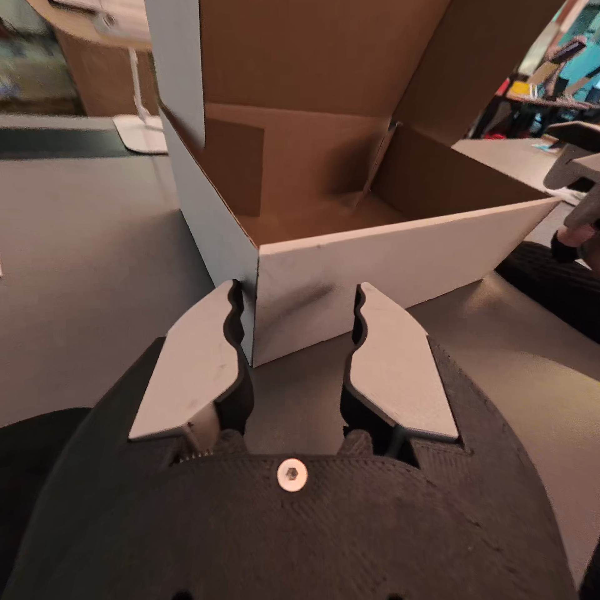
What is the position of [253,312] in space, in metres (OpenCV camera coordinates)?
(-0.026, 0.007, 0.138)

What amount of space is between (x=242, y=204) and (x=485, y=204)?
0.919ft

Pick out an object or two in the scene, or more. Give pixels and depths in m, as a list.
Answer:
- worktop (81, 259): 0.224 m

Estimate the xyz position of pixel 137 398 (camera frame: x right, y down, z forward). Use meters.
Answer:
(-0.044, 0.027, 0.068)

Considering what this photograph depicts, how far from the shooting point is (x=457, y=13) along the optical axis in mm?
265

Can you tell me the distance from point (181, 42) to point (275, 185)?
0.582 ft

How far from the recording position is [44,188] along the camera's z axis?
0.29m

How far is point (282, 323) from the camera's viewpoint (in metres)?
0.16

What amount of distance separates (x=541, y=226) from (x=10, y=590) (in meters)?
0.68

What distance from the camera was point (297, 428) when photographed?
16.1 cm

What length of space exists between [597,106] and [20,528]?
681.1cm

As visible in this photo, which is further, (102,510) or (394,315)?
(394,315)

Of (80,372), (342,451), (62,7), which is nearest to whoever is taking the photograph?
(342,451)

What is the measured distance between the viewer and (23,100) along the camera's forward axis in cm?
188.0

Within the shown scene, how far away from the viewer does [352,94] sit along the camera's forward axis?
0.995ft

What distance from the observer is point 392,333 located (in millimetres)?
91

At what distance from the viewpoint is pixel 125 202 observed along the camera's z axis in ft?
0.96

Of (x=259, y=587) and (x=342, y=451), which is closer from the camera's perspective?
(x=259, y=587)
